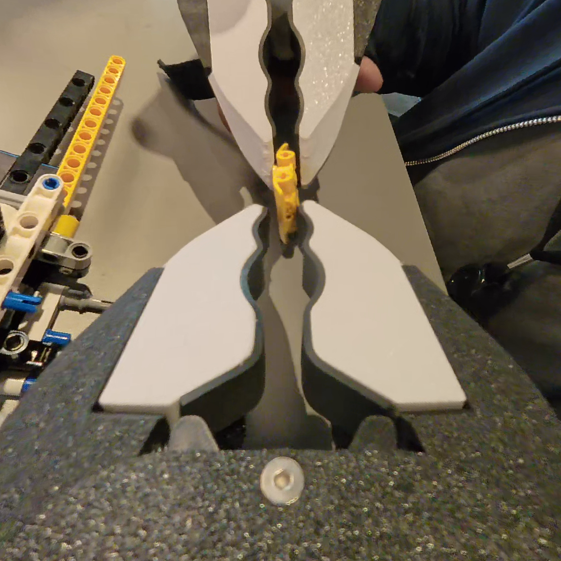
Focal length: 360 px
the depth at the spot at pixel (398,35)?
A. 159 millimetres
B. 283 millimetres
B. 283 millimetres
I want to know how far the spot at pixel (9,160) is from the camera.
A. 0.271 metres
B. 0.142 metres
B. 0.142 metres
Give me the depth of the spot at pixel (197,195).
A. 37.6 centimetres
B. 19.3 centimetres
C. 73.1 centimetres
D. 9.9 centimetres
B. 19.3 centimetres
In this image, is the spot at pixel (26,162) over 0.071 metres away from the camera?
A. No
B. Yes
B. Yes
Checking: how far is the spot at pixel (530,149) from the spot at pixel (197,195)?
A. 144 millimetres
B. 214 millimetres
B. 214 millimetres
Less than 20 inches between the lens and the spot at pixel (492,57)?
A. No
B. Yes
B. Yes
